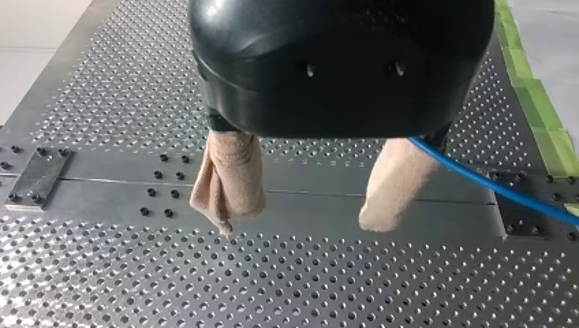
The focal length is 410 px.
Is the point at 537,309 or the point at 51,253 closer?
the point at 537,309

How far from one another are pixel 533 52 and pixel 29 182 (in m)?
0.834

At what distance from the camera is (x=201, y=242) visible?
49.9 centimetres

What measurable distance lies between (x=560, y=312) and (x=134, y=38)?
0.770 metres

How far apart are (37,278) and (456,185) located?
524mm

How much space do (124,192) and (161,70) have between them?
0.842 feet

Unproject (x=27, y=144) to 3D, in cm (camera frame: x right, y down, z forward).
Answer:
(-38.1, -4.7, 59.6)

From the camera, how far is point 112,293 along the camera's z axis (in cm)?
45.9

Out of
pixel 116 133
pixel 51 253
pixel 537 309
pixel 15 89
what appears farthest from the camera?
pixel 15 89

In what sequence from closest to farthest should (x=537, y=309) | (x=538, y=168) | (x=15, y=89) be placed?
(x=537, y=309) < (x=538, y=168) < (x=15, y=89)

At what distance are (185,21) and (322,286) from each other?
59.1 cm

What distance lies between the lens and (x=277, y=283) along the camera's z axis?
1.533 ft

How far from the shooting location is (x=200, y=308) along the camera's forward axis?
448 mm

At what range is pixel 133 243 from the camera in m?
0.498

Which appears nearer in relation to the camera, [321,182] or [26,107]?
[321,182]

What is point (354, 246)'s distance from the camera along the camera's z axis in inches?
19.58

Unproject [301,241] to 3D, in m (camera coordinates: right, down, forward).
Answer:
(0.008, 0.078, 0.501)

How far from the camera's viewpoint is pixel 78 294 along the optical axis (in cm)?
45.8

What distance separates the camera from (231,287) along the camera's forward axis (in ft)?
1.519

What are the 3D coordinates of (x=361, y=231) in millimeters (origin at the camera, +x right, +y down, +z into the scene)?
(82, 67, 509)

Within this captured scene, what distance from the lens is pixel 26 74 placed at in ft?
5.398

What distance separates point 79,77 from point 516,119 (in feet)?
2.300
